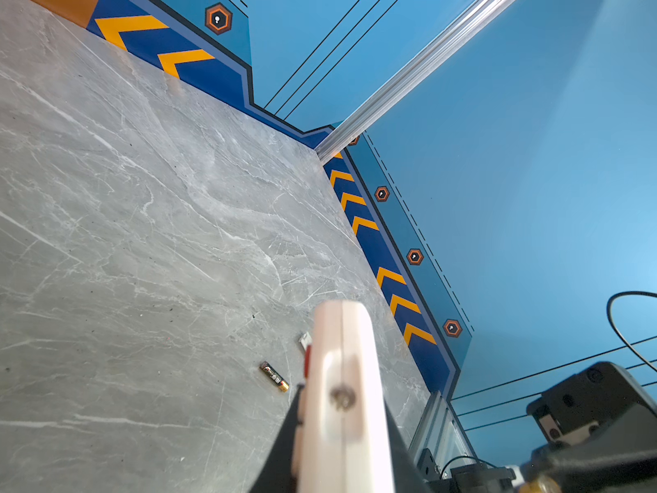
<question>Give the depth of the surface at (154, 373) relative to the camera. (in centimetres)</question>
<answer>25.5 cm.</answer>
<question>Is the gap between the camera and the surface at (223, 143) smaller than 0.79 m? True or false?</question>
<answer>True.</answer>
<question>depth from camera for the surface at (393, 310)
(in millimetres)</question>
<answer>796 mm.</answer>
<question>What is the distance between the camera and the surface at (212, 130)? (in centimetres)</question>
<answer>48.7 cm.</answer>
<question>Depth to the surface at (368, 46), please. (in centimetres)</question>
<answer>63.0 cm.</answer>
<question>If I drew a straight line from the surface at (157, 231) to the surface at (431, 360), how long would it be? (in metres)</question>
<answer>0.699 m.</answer>
